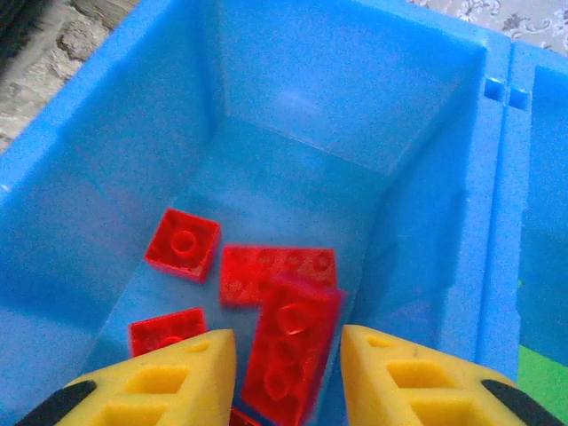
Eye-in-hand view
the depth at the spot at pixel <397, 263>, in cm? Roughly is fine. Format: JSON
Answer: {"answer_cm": 15}
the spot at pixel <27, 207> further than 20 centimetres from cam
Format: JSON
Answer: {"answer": false}
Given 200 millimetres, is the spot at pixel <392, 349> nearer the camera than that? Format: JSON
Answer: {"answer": true}
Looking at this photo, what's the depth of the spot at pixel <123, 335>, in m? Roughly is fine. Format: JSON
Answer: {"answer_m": 0.18}
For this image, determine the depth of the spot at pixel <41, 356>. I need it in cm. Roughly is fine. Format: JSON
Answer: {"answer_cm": 14}
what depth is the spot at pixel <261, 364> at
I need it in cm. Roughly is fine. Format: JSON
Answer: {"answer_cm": 14}
